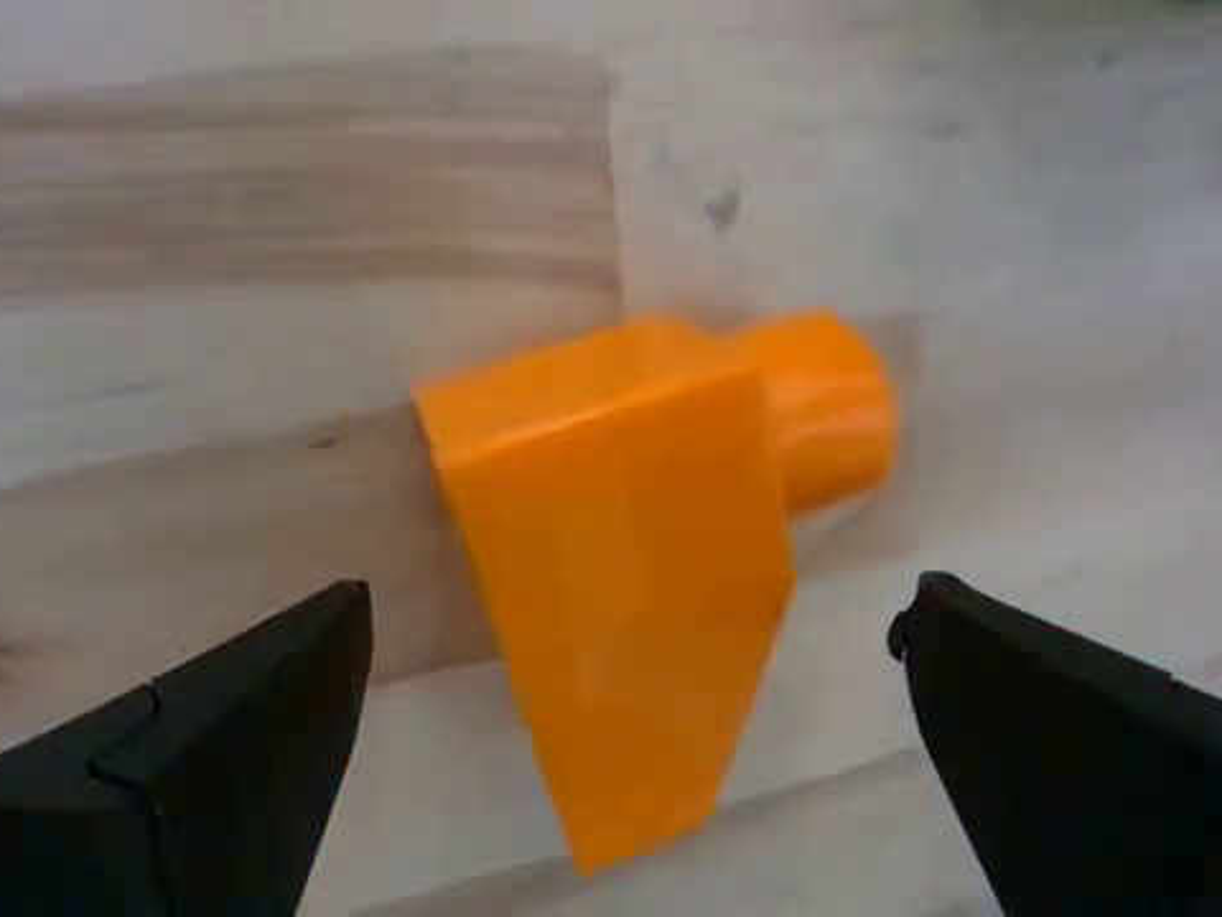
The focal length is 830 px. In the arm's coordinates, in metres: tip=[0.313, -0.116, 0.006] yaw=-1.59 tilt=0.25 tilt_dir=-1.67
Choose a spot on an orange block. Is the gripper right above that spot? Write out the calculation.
Orange block: at (642, 546)
Spot straight below the gripper: (636, 610)
Offset right in the image ≈ -0.004 m
Offset up in the image ≈ 0.016 m
Image right, in the arm's axes = (cos(yaw), sin(yaw)) = (cos(-1.59), sin(-1.59)) = (-0.019, -1.000)
Image up, in the arm's axes = (-sin(yaw), cos(yaw)) = (1.000, -0.019)
Move = offset right * image right + offset up * image up = -0.004 * (-0.019, -1.000) + 0.016 * (1.000, -0.019) = (0.016, 0.004) m
Target = tip + move = (0.313, -0.116) + (0.016, 0.004) = (0.329, -0.112) m
Distance to move = sqrt(0.016^2 + 0.004^2) = 0.016 m
Lined up (within 0.02 m)? 0.016 < 0.02, so yes
